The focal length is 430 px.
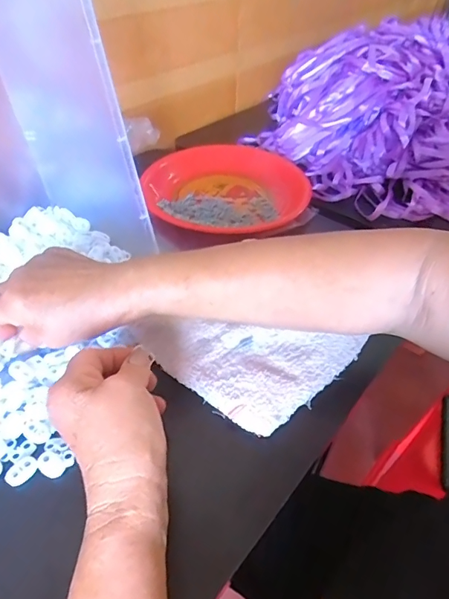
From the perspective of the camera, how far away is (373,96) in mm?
628

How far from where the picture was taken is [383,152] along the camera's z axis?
2.058 feet

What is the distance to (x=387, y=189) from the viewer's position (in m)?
0.625

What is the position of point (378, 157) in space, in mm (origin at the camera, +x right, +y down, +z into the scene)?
(226, -209, 634)

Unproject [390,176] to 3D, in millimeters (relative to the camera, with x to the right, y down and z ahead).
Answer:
(248, -183, 641)

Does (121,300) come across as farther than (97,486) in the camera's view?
Yes

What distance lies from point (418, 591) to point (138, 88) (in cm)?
77.3

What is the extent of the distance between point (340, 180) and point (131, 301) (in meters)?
0.436

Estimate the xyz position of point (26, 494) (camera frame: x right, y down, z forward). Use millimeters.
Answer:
(-143, 140, 309)

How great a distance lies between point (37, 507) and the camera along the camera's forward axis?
30.5cm

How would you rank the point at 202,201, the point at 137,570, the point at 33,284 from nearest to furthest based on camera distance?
the point at 137,570, the point at 33,284, the point at 202,201

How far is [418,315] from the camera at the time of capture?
315 mm

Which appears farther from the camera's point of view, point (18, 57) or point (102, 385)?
point (18, 57)

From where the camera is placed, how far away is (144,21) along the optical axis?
630 mm

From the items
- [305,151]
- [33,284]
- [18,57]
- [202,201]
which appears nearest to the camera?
[33,284]

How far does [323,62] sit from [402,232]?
487 millimetres

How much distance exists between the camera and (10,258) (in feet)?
1.457

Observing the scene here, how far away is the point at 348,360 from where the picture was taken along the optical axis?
399mm

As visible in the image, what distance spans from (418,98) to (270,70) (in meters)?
0.384

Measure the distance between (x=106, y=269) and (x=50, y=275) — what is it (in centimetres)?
4.2

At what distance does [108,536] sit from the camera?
0.225 metres

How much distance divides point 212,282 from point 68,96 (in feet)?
0.900

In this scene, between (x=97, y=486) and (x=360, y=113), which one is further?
(x=360, y=113)
